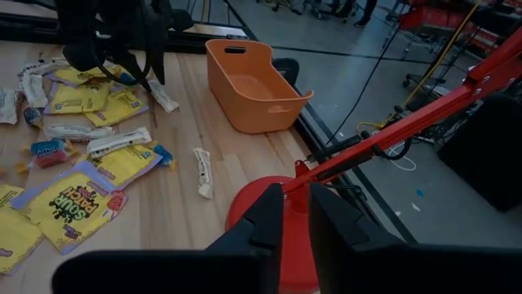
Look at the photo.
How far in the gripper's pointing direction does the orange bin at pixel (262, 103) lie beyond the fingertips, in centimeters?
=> 29.8 centimeters.
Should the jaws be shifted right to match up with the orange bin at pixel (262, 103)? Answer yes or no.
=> No.
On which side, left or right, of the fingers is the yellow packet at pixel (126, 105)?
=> Left.
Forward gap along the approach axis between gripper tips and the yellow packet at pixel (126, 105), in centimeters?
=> 31.1 centimeters.
